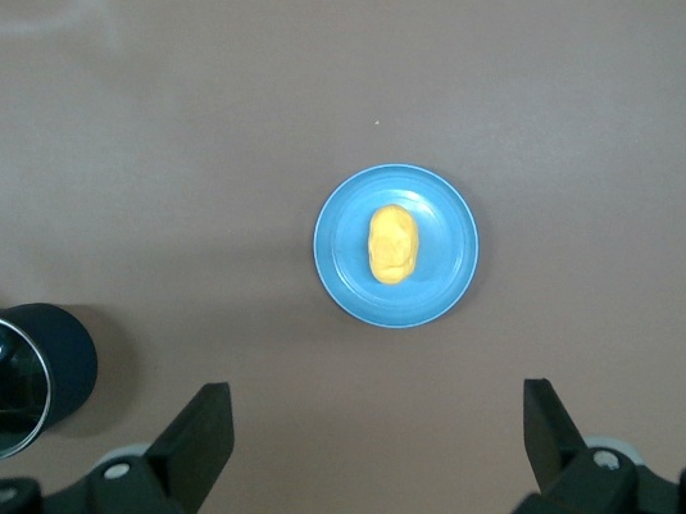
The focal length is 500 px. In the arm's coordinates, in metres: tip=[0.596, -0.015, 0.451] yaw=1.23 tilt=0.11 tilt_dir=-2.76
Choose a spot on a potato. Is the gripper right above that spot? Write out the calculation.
Potato: pixel (394, 245)
Going straight down, the gripper lands at: (426, 244)
Offset right in the image ~ -0.034 m
Offset up in the image ~ 0.005 m
Image right, in the arm's axes = (cos(yaw), sin(yaw)) = (cos(1.23), sin(1.23)) = (0.334, 0.942)
Image up, in the arm's axes = (-sin(yaw), cos(yaw)) = (-0.942, 0.334)
Move = offset right * image right + offset up * image up = -0.034 * (0.334, 0.942) + 0.005 * (-0.942, 0.334) = (-0.016, -0.030) m
New position = tip + move = (0.596, -0.015) + (-0.016, -0.030) = (0.580, -0.045) m
Length of the move = sqrt((-0.016)**2 + (-0.030)**2) = 0.034 m
Lined up (within 0.02 m)? 0.034 >= 0.02, so no
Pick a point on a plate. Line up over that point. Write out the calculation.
Plate: pixel (449, 282)
Going straight down, the gripper lands at: (426, 244)
Offset right in the image ~ 0.028 m
Offset up in the image ~ -0.046 m
Image right, in the arm's axes = (cos(yaw), sin(yaw)) = (cos(1.23), sin(1.23)) = (0.334, 0.942)
Image up, in the arm's axes = (-sin(yaw), cos(yaw)) = (-0.942, 0.334)
Move = offset right * image right + offset up * image up = 0.028 * (0.334, 0.942) + (-0.046) * (-0.942, 0.334) = (0.053, 0.011) m
New position = tip + move = (0.596, -0.015) + (0.053, 0.011) = (0.649, -0.004) m
Length of the move = sqrt(0.053**2 + 0.011**2) = 0.054 m
Lined up before the move (within 0.02 m)? 0.054 >= 0.02, so no
